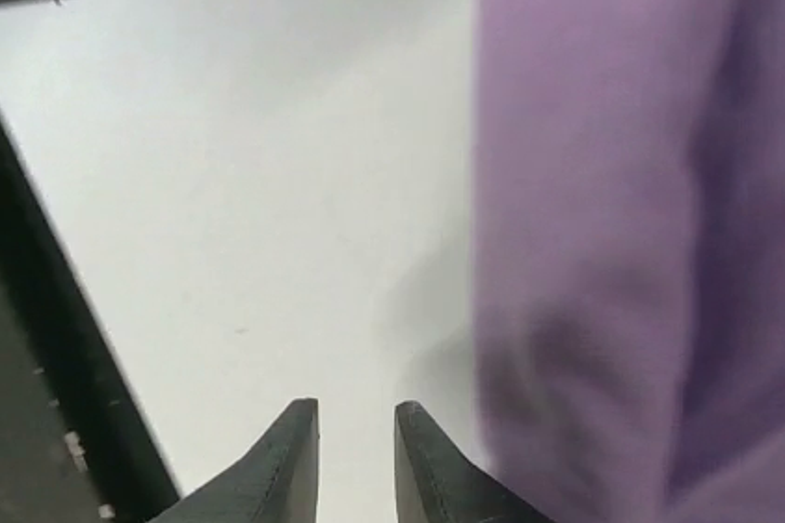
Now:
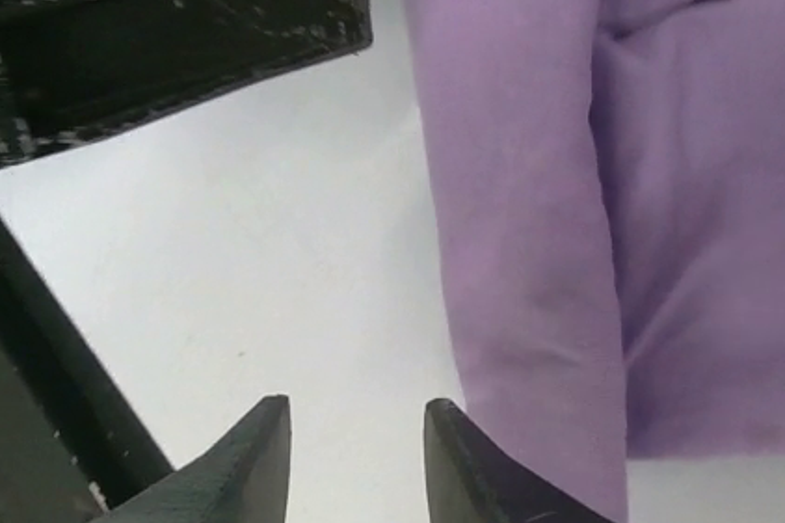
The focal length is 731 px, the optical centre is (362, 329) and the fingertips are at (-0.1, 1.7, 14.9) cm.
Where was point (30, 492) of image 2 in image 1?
[9, 426]
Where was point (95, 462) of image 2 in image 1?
[78, 410]
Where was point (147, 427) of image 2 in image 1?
[132, 384]
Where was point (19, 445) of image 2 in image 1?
[1, 373]
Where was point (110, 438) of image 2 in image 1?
[98, 381]
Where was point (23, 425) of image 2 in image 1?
[6, 352]
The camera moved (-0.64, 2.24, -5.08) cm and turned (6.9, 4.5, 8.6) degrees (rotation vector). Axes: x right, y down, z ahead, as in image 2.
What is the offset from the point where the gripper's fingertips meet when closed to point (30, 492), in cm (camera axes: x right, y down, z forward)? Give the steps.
Match in image 1: (9, 426)
Lens distortion: small
Corrected for the turn = (9, 426) rotated by (-6.9, -4.5, -8.6) degrees = (-49, 584)
Shift in y = 584 - 492 = 92 px
Pixels from centre = 584 - 329 = 255 px
Depth = (focal length · move down - pixels from centre · move ahead) / shift = (731 · 2.24 - 255 · (-5.08)) / 92 = (1637.44 - (-1295.4)) / 92 = 2932.84 / 92 = 31.9 cm
Right of the camera ≈ -14.7 cm
Down from the camera ≈ 7.2 cm
Offset = (right, down, depth) - fingertips = (-14.7, 7.2, 31.9) - (-0.1, 1.7, 14.9) = (-14.6, 5.5, 17.0) cm
Between the fingers? no
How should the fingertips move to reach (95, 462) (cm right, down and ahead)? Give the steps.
Match in image 1: (78, 410)
Lens distortion: small
Corrected for the turn = (78, 410) rotated by (-6.9, -4.5, -8.6) degrees = (25, 554)
Shift in y = 554 - 462 = 92 px
Pixels from centre = 554 - 329 = 225 px
Depth = (focal length · move down - pixels from centre · move ahead) / shift = (731 · 2.24 - 225 · (-5.08)) / 92 = (1637.44 - (-1143)) / 92 = 2780.44 / 92 = 30.2 cm
Right of the camera = (x - centre x) · depth / focal length = (95 - 362) · 30.2 / 731 = -11.0 cm
Down from the camera = (y - centre y) · depth / focal length = (462 - 329) · 30.2 / 731 = 5.5 cm
Offset = (right, down, depth) - fingertips = (-11.0, 5.5, 30.2) - (-0.1, 1.7, 14.9) = (-10.9, 3.8, 15.3) cm
Between the fingers? no
